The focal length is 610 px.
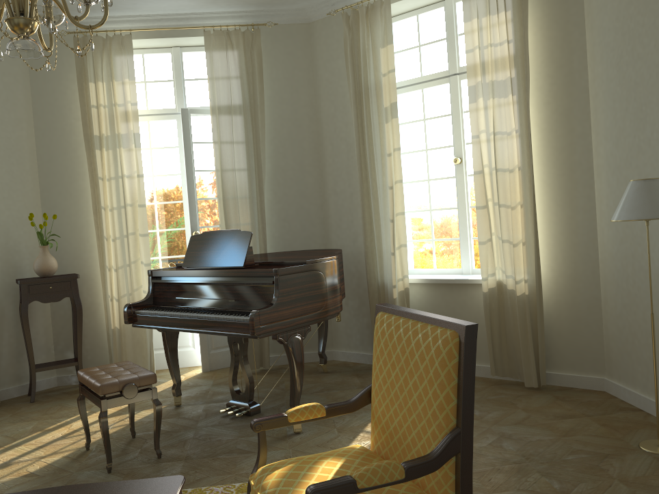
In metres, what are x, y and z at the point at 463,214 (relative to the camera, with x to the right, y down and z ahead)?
(1.23, -0.30, 5.59)

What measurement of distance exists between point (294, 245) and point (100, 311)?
2.05 metres

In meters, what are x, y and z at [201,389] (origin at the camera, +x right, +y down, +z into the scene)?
(-1.17, 1.30, 5.56)

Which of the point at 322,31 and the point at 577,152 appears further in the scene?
the point at 322,31

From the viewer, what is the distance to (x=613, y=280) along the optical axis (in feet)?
14.5

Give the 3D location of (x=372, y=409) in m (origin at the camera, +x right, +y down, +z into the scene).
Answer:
(0.17, 0.65, 2.42)

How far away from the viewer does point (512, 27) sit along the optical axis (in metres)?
4.68

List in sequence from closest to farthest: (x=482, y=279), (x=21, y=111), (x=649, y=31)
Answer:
(x=649, y=31)
(x=482, y=279)
(x=21, y=111)

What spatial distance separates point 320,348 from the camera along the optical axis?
19.0 ft

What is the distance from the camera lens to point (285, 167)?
6231 millimetres

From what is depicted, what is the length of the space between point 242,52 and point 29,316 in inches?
130

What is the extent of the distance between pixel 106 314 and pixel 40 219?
1.15m

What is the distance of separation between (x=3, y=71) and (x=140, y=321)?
298cm

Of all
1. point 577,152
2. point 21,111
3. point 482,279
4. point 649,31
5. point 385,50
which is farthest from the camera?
point 21,111

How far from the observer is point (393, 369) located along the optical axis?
225 cm

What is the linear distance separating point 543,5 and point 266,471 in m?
4.13

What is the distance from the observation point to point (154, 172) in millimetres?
6417

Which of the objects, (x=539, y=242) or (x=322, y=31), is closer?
(x=539, y=242)

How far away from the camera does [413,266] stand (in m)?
6.01

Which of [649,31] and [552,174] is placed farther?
[552,174]

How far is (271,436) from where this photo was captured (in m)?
4.18

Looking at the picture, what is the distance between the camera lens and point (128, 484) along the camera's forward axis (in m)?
2.34

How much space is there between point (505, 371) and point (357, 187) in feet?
7.27
